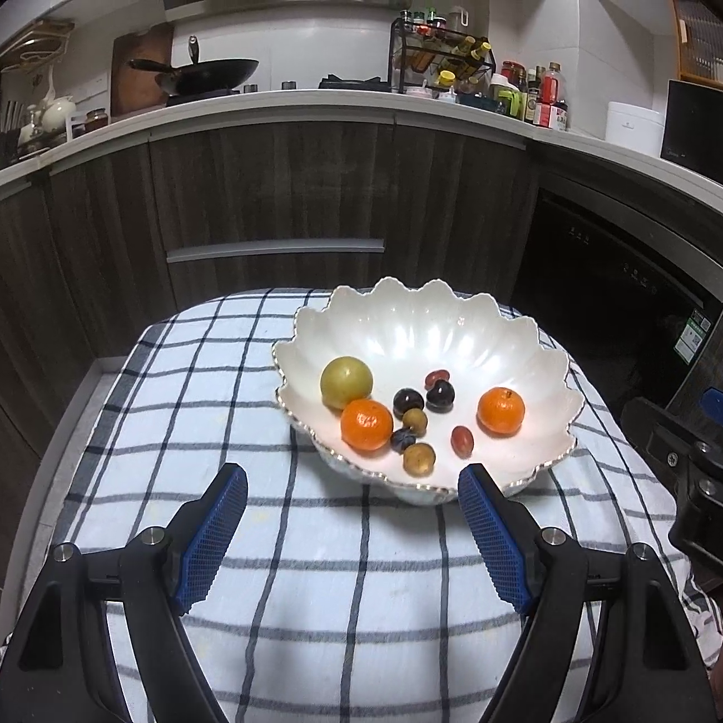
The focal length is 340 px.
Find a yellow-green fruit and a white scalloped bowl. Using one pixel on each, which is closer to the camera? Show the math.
Yellow-green fruit: pixel (345, 380), depth ≈ 29.0 cm
White scalloped bowl: pixel (404, 332), depth ≈ 39.4 cm
Depths: 29.0 < 39.4
Closer to the camera: yellow-green fruit
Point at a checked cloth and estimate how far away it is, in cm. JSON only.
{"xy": [348, 603], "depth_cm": 19.3}
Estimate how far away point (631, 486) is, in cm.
24.6
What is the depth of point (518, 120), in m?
0.58
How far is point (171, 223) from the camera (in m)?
0.71
